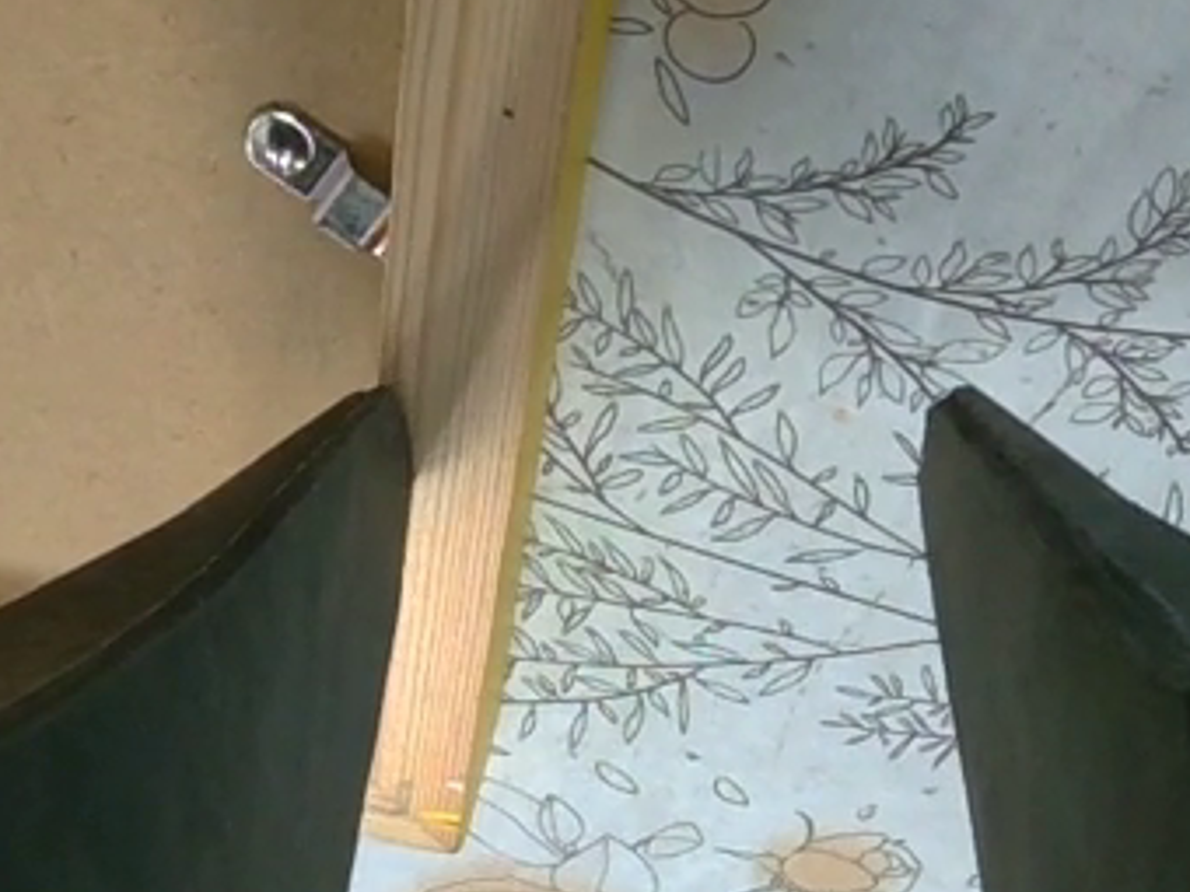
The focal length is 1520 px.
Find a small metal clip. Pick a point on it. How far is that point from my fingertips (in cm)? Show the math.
Where the fingertips would meet: at (660, 421), depth ≈ 14.9 cm
Small metal clip: at (299, 155), depth ≈ 15.3 cm
Ahead = object depth - fingertip depth = 15.3 - 14.9 = 0.4 cm
Right of the fingertips ≈ -3.6 cm
Down from the fingertips ≈ -2.6 cm
Straight-line distance = √(ahead² + right² + down²) = √(0.4² + (-3.6)² + (-2.6)²) = 4.5 cm
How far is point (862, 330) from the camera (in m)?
0.161
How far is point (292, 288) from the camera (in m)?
0.162
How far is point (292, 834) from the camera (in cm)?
10.5
